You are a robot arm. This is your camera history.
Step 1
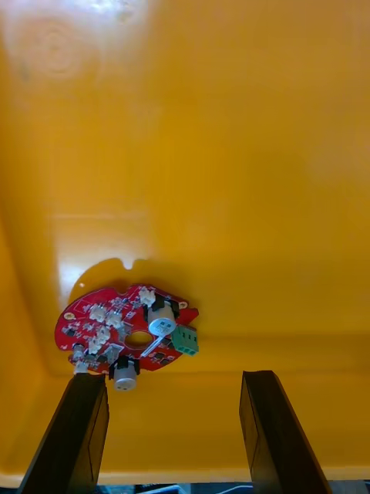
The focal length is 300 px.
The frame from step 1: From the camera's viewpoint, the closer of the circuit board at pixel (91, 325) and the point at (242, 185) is the point at (242, 185).
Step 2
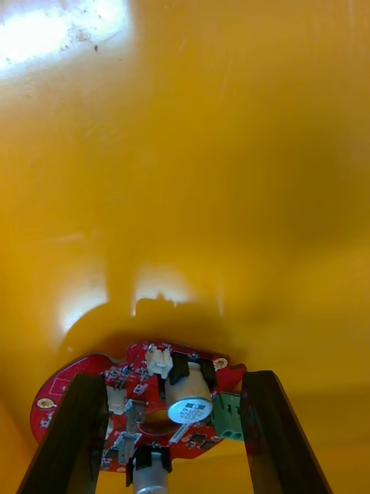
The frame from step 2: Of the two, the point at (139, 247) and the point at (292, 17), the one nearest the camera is the point at (292, 17).
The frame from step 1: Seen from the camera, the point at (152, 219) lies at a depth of one hundred sixty-nine millimetres.
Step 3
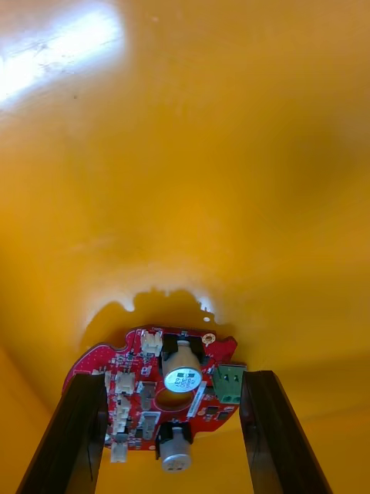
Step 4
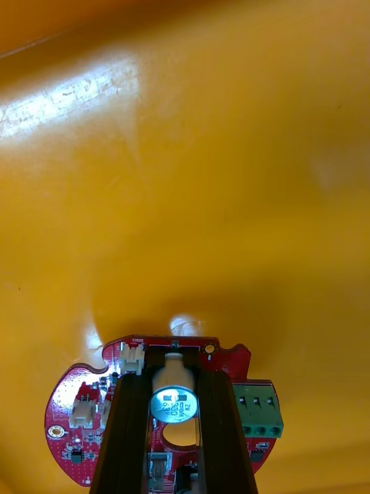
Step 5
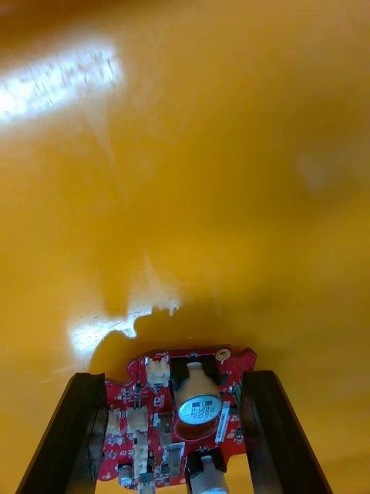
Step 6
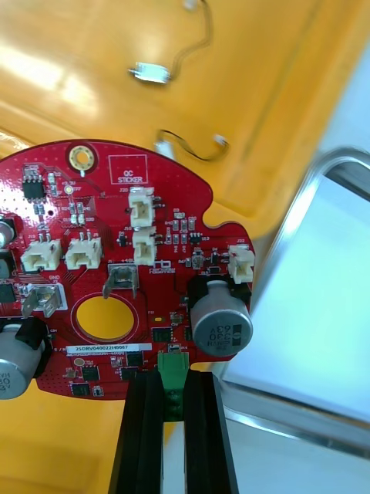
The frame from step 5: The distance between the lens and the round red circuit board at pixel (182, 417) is one hundred five millimetres.
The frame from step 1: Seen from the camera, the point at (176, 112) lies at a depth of one hundred forty-three millimetres.
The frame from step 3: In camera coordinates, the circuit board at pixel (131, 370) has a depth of one hundred thirty-seven millimetres.
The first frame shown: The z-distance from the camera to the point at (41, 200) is one hundred sixty-three millimetres.
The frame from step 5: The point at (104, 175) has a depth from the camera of ninety-five millimetres.
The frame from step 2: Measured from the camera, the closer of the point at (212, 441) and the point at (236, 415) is the point at (236, 415).
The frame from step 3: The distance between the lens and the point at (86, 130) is one hundred seven millimetres.
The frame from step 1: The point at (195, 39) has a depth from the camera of one hundred twenty-nine millimetres.
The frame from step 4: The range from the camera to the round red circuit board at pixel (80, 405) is one hundred sixteen millimetres.
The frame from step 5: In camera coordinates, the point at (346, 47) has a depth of eighty-two millimetres.
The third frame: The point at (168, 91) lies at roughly one hundred one millimetres from the camera.
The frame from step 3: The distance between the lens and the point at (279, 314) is one hundred thirty-seven millimetres.
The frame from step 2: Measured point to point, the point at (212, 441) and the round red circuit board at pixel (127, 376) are sixty-five millimetres apart.
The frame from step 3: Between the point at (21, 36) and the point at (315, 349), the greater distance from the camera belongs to the point at (315, 349).
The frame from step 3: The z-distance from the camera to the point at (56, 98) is one hundred three millimetres.
